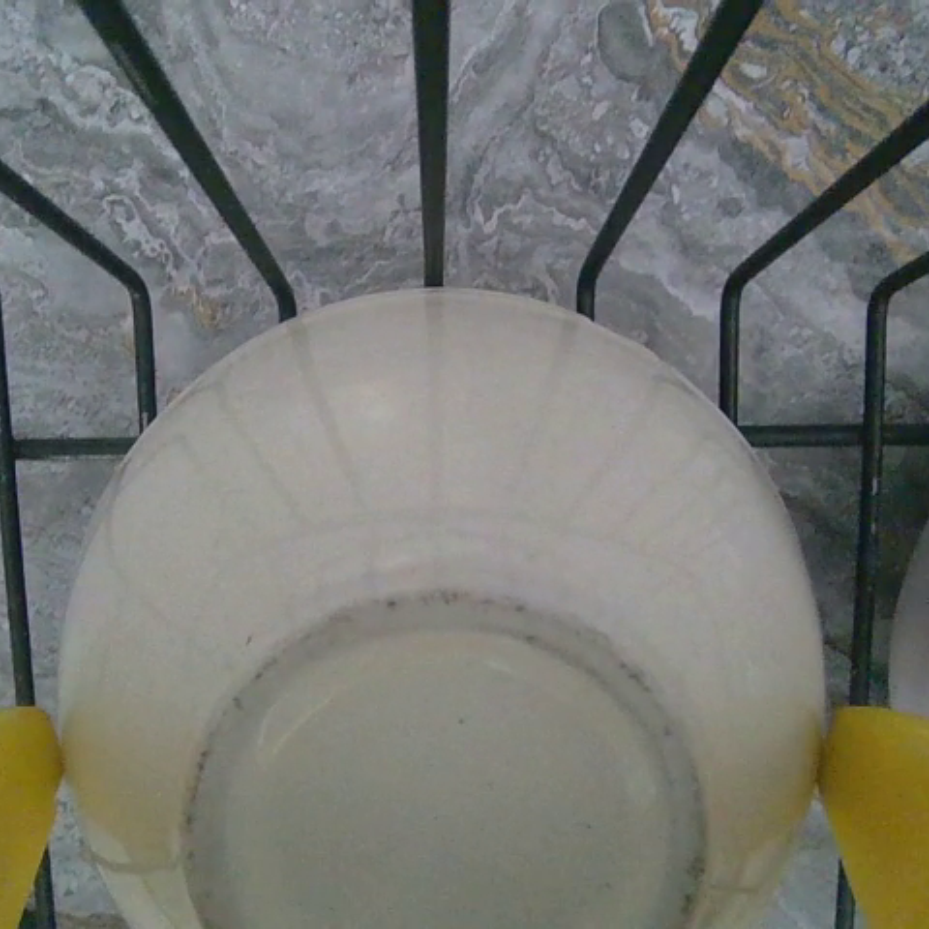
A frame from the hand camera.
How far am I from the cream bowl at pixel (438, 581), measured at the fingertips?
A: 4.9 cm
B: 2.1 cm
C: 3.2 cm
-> C
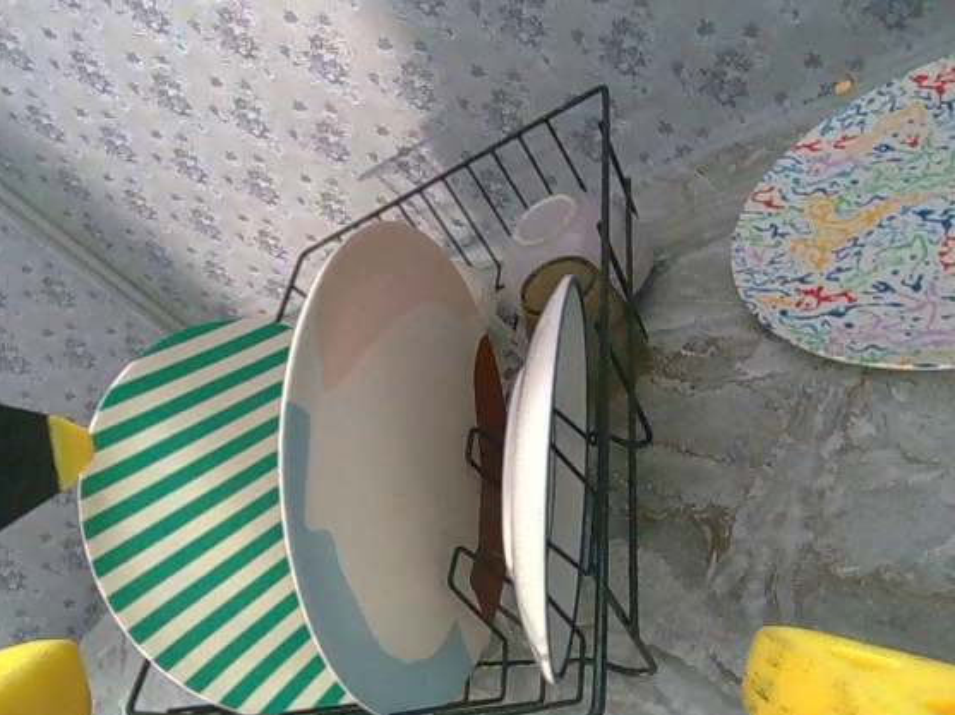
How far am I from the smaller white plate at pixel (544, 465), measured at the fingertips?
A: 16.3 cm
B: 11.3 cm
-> A
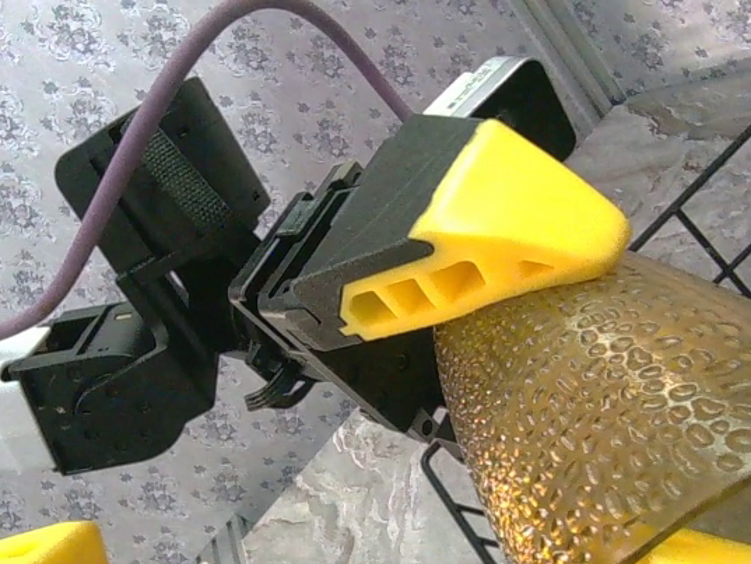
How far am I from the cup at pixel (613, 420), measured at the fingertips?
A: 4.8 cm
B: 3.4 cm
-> A
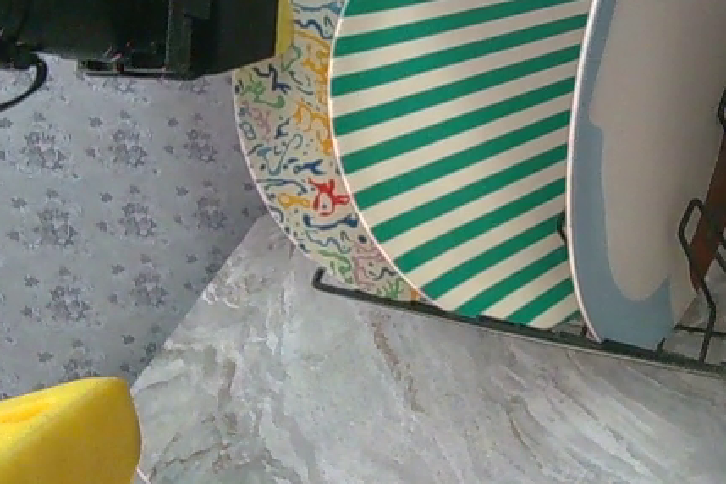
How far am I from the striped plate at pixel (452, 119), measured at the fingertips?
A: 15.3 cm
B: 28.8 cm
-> B
